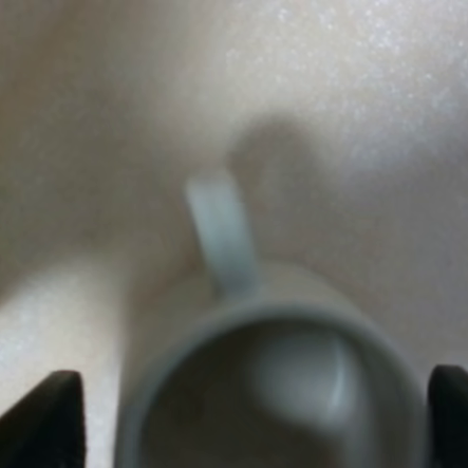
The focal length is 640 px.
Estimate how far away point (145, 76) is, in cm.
13.1
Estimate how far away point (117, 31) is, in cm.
12.9
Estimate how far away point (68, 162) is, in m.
0.135
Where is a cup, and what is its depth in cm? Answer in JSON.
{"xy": [266, 395], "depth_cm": 14.4}
